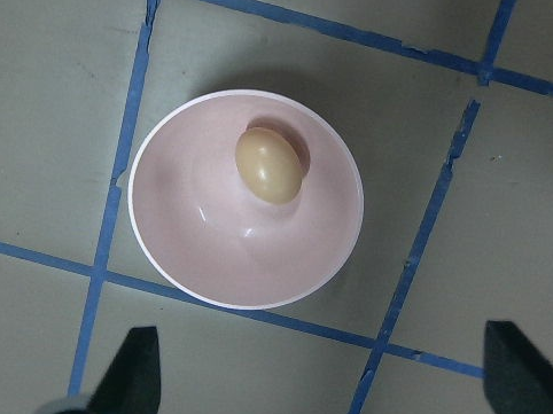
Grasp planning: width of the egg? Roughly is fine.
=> 4 cm.
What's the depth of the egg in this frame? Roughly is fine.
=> 36 cm.
